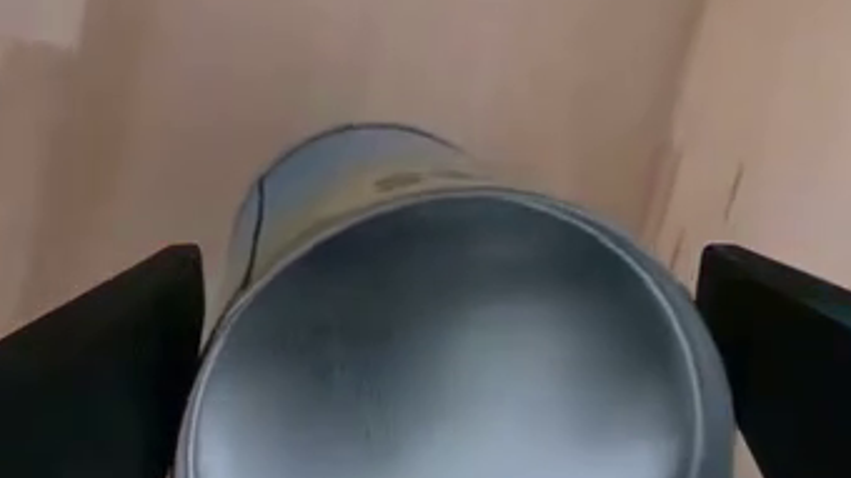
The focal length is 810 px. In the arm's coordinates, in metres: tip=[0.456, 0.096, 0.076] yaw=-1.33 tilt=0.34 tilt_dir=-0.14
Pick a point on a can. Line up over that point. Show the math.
Can: pixel (456, 421)
Where the gripper would land: (464, 273)
Gap right in the image ≈ -0.003 m
Gap up in the image ≈ -0.017 m
Image right, in the arm's axes = (cos(yaw), sin(yaw)) = (cos(-1.33), sin(-1.33)) = (0.238, -0.971)
Image up, in the arm's axes = (-sin(yaw), cos(yaw)) = (0.971, 0.238)
Move = gap right · image right + gap up · image up = -0.003 · (0.238, -0.971) + (-0.017) · (0.971, 0.238) = (-0.017, -0.001) m
New position = tip + move = (0.456, 0.096) + (-0.017, -0.001) = (0.439, 0.095) m
Length of the move = √((-0.017)² + (-0.001)²) = 0.017 m
Already lined up (within 0.02 m)? 0.017 < 0.02, so yes
